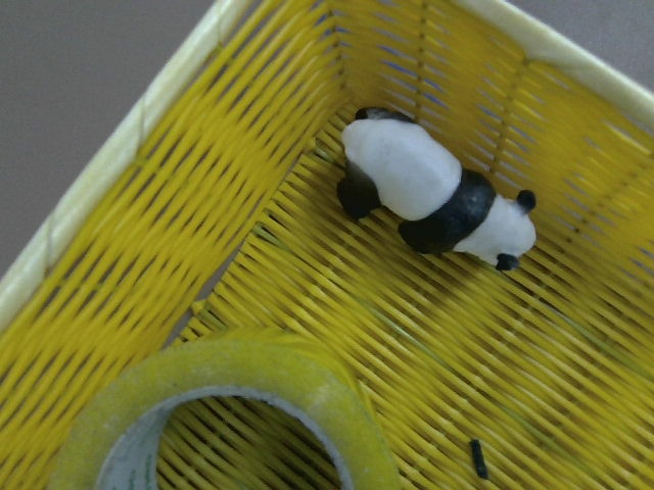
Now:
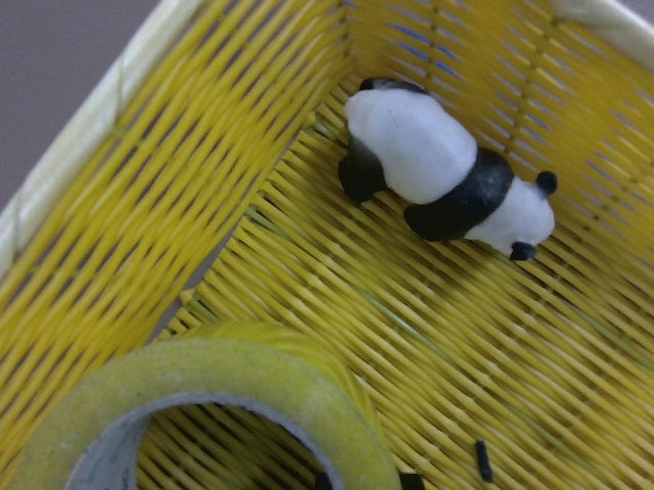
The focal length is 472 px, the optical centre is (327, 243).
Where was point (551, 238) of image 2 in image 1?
[535, 249]
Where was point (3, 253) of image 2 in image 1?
[37, 269]
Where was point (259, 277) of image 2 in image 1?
[265, 289]
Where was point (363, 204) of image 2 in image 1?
[360, 220]
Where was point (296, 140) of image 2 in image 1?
[298, 163]
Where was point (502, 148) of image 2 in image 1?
[487, 168]
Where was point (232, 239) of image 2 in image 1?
[240, 253]
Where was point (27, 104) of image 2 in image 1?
[51, 133]
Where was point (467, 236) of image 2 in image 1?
[456, 248]
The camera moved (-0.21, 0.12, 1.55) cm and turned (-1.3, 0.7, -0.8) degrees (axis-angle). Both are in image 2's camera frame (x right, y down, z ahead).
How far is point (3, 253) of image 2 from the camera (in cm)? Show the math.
Same point in image 1: (37, 269)
Lens distortion: small
Without the rotation = (37, 269) rotated by (1.3, -0.7, 0.8) degrees = (29, 254)
Disparity in x = 29 - 3 = 26 px
Pixels from centre = 29 - 327 = -298 px
Depth = (focal length · move right - pixels from centre · move ahead) / disparity = (472 · (-0.21) - (-298) · 1.55) / 26 = (-99.12 - (-461.9)) / 26 = 362.78 / 26 = 14.0 cm
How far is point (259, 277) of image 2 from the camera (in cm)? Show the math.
Same point in image 1: (265, 289)
Lens distortion: small
Without the rotation = (265, 289) rotated by (1.3, -0.7, 0.8) degrees = (259, 277)
Disparity in x = 259 - 259 = 0 px, too small to triangulate
Estimated depth ≈ 19.0 cm
